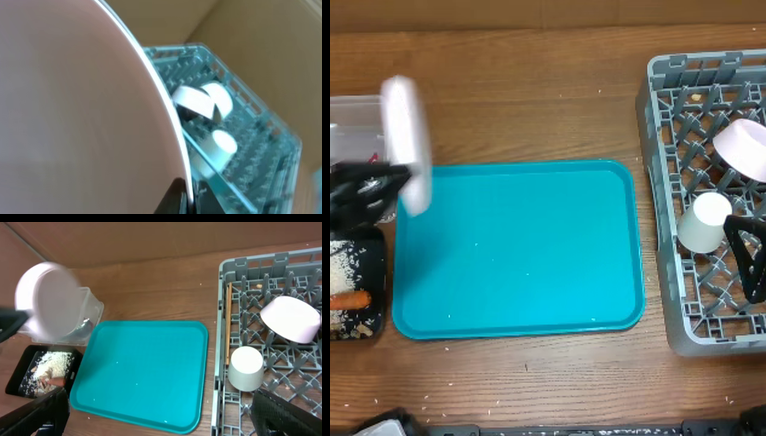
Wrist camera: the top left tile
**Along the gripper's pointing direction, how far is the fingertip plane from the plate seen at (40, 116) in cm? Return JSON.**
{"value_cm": 2.9}

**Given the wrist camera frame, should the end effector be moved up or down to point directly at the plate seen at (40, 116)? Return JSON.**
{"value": "up"}

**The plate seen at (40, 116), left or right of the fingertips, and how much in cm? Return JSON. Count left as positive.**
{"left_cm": 6.7}

